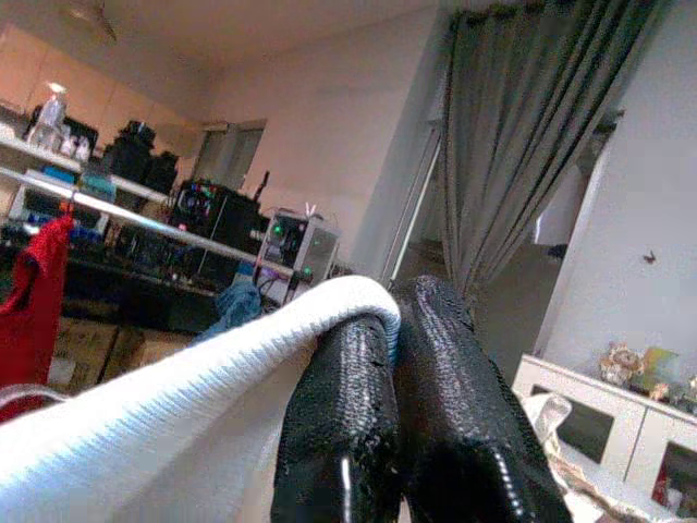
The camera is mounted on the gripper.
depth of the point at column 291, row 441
2.4 inches
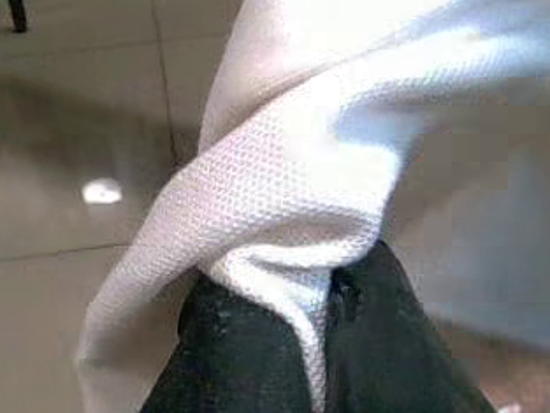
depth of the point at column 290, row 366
2.5 inches
